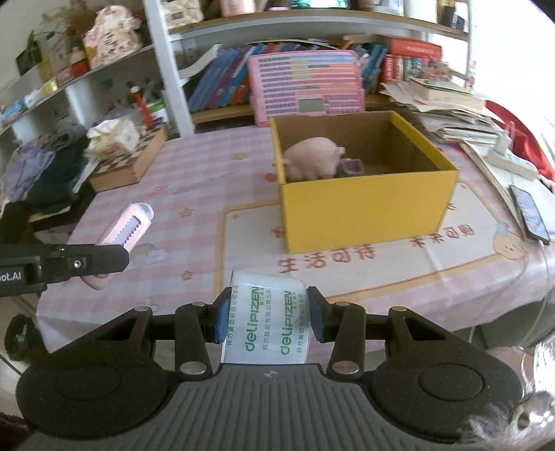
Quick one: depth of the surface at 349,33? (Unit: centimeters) 67.5 cm.
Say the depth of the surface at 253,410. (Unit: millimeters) 41 mm.
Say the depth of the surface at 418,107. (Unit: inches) 20.2 in.
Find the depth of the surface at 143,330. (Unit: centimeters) 6.9 cm.
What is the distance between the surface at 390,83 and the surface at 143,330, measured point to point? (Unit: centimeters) 89.2 cm.
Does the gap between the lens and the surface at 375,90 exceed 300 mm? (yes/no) Yes.
